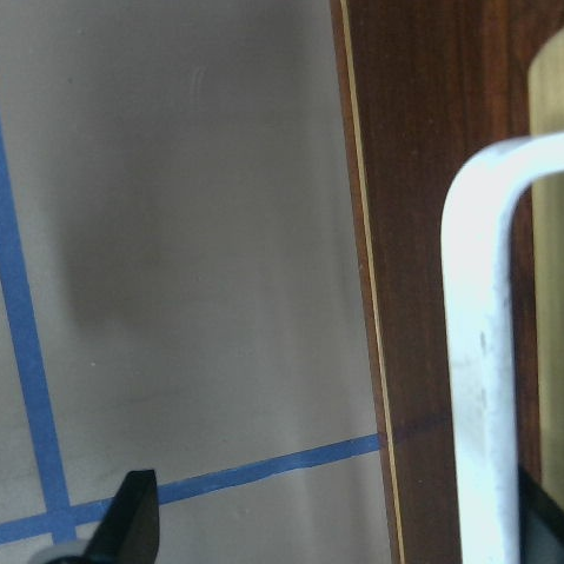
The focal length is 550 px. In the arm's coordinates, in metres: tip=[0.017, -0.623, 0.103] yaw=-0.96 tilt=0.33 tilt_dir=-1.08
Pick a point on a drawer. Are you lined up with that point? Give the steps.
Drawer: at (452, 293)
Where the gripper would land: (233, 373)
Error right in the picture ≈ 0.016 m
Error up in the picture ≈ 0.061 m
Picture right, in the arm's axes = (cos(yaw), sin(yaw)) = (cos(-0.96), sin(-0.96)) = (0.574, -0.819)
Picture up, in the arm's axes = (-sin(yaw), cos(yaw)) = (0.819, 0.574)
Move = error right × picture right + error up × picture up = 0.016 × (0.574, -0.819) + 0.061 × (0.819, 0.574) = (0.059, 0.022) m
Goal = tip + move = (0.017, -0.623) + (0.059, 0.022) = (0.076, -0.601) m
Length of the move = √(0.059² + 0.022²) = 0.063 m
Lined up (within 0.02 m)? 0.063 ≥ 0.02, so no
